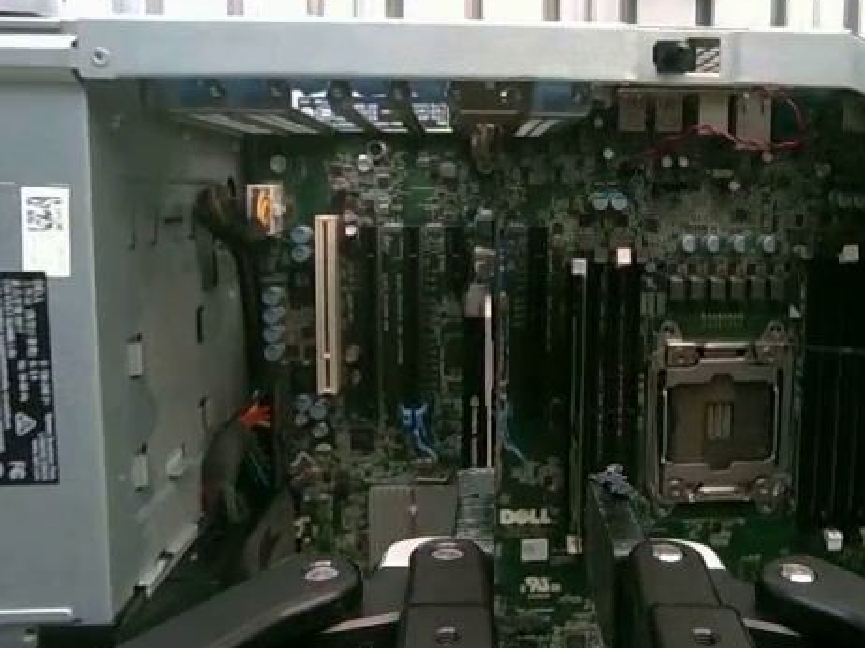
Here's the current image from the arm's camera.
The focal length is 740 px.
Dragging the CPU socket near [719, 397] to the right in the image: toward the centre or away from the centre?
away from the centre
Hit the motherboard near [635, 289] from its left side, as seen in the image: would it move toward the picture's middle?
no
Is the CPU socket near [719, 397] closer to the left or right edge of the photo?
right
